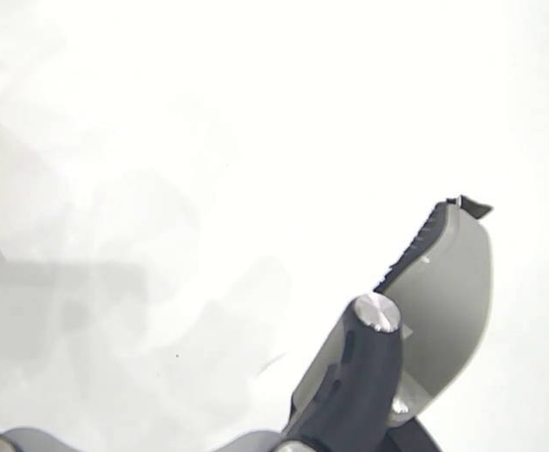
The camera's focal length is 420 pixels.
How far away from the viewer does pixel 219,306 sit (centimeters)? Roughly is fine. 21
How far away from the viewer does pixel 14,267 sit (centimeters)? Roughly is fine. 17
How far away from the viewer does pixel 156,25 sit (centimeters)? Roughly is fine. 20
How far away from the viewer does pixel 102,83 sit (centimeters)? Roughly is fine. 19
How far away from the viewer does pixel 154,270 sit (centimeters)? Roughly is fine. 19
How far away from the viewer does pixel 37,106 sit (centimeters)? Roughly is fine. 17
